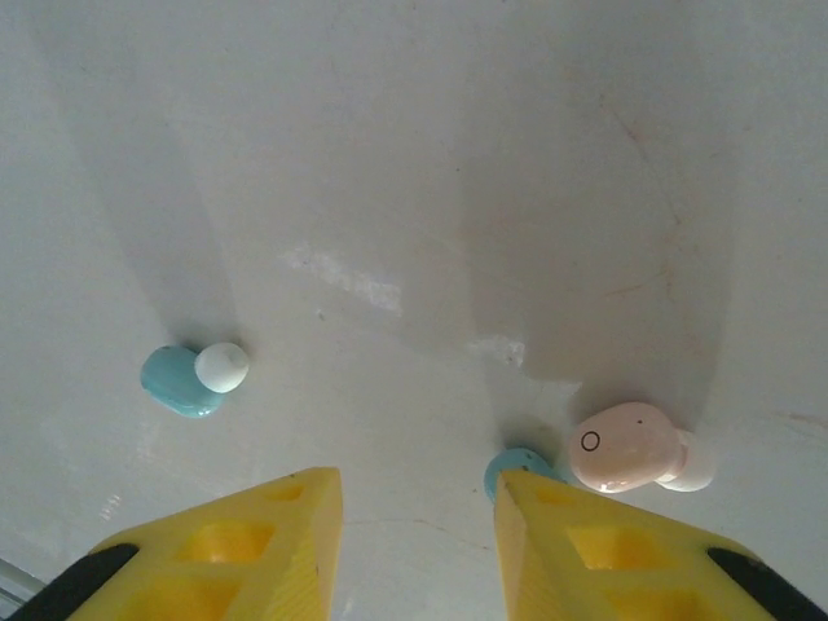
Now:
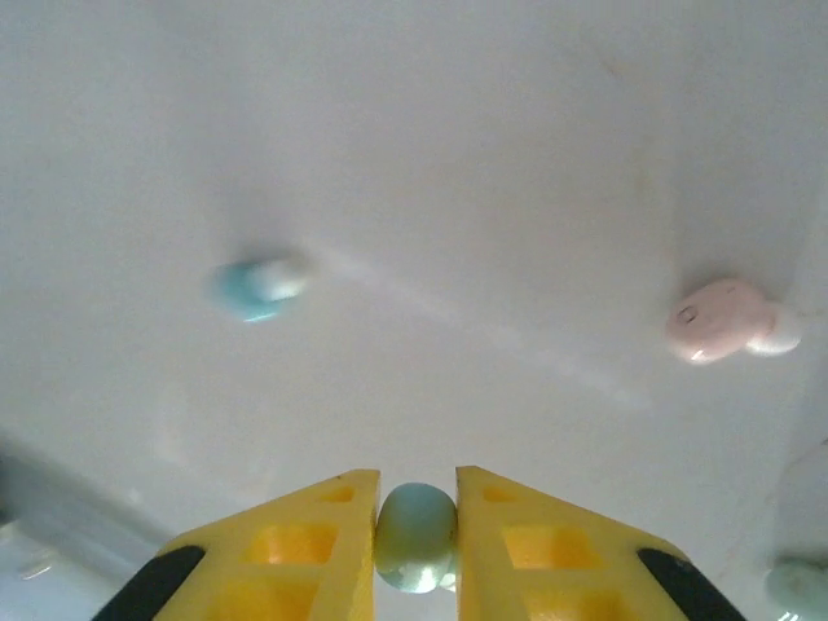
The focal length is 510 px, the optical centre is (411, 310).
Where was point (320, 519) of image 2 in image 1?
on the gripper
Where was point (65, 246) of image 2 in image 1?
out of view
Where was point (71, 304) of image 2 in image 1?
out of view
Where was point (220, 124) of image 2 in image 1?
[135, 189]
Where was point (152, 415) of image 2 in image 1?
[81, 500]
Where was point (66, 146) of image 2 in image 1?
out of view
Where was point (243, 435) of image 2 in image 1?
hidden
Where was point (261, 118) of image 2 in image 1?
[183, 184]
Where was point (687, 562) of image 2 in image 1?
on the gripper
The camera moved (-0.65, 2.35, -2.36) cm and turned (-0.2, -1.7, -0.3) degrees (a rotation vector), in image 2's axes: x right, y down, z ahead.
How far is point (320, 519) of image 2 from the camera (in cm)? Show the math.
Match in image 1: it moves with the camera, so can't triangulate
Depth by eye ≈ 7.1 cm
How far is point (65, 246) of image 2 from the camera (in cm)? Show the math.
Match in image 1: out of view, so can't triangulate
Depth by eye ≈ 18.3 cm
